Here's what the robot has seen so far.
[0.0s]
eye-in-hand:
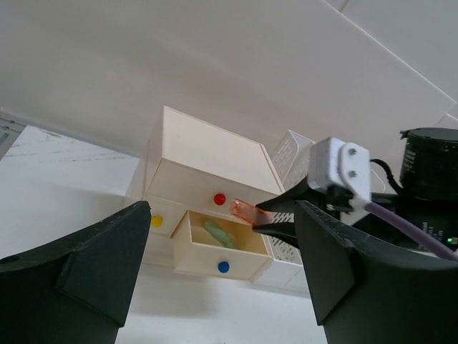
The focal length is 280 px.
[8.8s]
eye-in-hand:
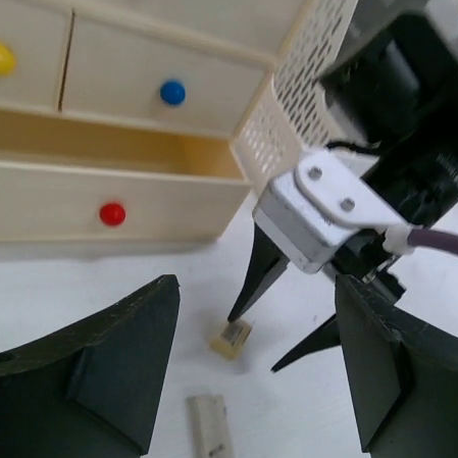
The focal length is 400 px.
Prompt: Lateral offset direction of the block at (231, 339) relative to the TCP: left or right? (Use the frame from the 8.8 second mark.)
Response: Left

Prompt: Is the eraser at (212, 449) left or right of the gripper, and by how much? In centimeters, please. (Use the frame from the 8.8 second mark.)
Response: Left: 3.1cm

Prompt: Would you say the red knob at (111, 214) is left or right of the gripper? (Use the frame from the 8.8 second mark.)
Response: Left

